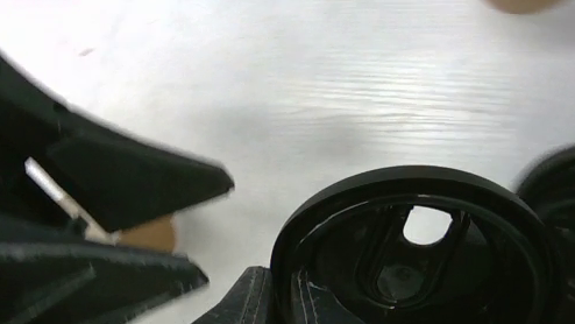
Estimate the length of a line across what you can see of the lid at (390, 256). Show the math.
Actual size ≈ 8.0 cm
Endpoints: (271, 262), (551, 249)
Size in pixels = √((551 - 271)² + (262 - 249)²) = 280 px
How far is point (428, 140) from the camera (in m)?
0.318
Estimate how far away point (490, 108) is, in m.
0.299
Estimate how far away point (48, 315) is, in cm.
16.3
